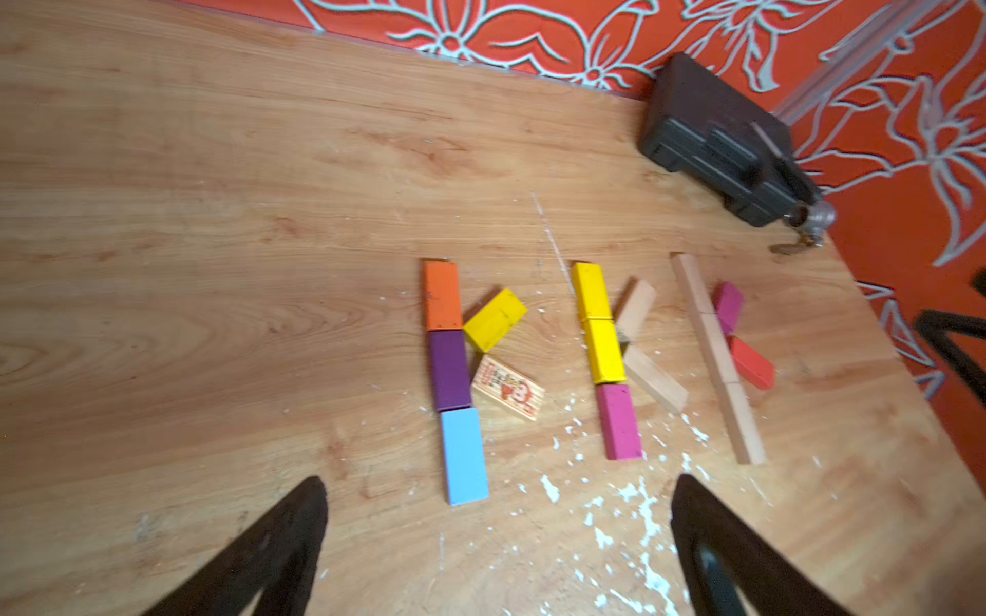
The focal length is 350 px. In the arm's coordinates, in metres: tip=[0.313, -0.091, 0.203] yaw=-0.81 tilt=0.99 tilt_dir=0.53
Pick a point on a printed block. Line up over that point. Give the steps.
Printed block: at (508, 388)
Going straight down, the gripper lands at: (416, 491)
Gap right in the image ≈ 0.066 m
Gap up in the image ≈ 0.071 m
Image right, in the arm's axes = (cos(yaw), sin(yaw)) = (cos(-0.81), sin(-0.81)) = (0.689, -0.724)
Image up, in the arm's axes = (-sin(yaw), cos(yaw)) = (0.724, 0.689)
Move = gap right * image right + gap up * image up = 0.066 * (0.689, -0.724) + 0.071 * (0.724, 0.689) = (0.097, 0.001) m
New position = tip + move = (0.313, -0.091) + (0.097, 0.001) = (0.410, -0.090) m
Distance to move = sqrt(0.097^2 + 0.001^2) = 0.097 m
Already lined up (within 0.02 m)? 0.097 >= 0.02, so no
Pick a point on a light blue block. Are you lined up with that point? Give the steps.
Light blue block: at (463, 456)
Going straight down, the gripper lands at: (416, 491)
Gap right in the image ≈ 0.031 m
Gap up in the image ≈ 0.022 m
Image right, in the arm's axes = (cos(yaw), sin(yaw)) = (cos(-0.81), sin(-0.81)) = (0.689, -0.724)
Image up, in the arm's axes = (-sin(yaw), cos(yaw)) = (0.724, 0.689)
Move = gap right * image right + gap up * image up = 0.031 * (0.689, -0.724) + 0.022 * (0.724, 0.689) = (0.037, -0.007) m
New position = tip + move = (0.313, -0.091) + (0.037, -0.007) = (0.350, -0.098) m
Distance to move = sqrt(0.037^2 + (-0.007)^2) = 0.038 m
Lined up (within 0.02 m)? 0.038 >= 0.02, so no
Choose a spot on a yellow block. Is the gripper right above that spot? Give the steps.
Yellow block: at (494, 319)
Going straight down, the gripper lands at: (416, 491)
Gap right in the image ≈ 0.053 m
Gap up in the image ≈ 0.129 m
Image right, in the arm's axes = (cos(yaw), sin(yaw)) = (cos(-0.81), sin(-0.81)) = (0.689, -0.724)
Image up, in the arm's axes = (-sin(yaw), cos(yaw)) = (0.724, 0.689)
Move = gap right * image right + gap up * image up = 0.053 * (0.689, -0.724) + 0.129 * (0.724, 0.689) = (0.130, 0.051) m
New position = tip + move = (0.313, -0.091) + (0.130, 0.051) = (0.443, -0.040) m
Distance to move = sqrt(0.130^2 + 0.051^2) = 0.140 m
Lined up (within 0.02 m)? 0.140 >= 0.02, so no
